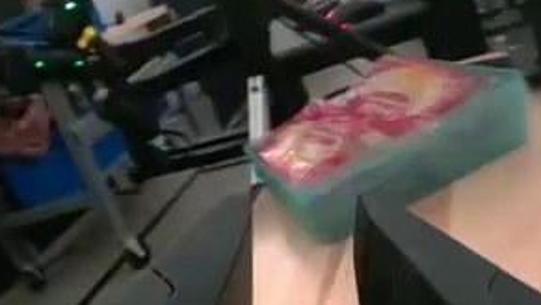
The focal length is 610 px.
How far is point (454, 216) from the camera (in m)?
0.51
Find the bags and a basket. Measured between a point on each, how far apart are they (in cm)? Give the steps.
Bags: at (376, 108), depth ≈ 62.1 cm
Basket: at (437, 166), depth ≈ 56.5 cm
Difference across the image ≈ 7.1 cm
Depth difference = 62.1 − 56.5 = 5.6 cm
Total distance = √(difference across the image² + depth difference²) = √(7.1² + 5.6²) = 9.0 cm
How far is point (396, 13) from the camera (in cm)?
111.8
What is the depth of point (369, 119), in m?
0.60
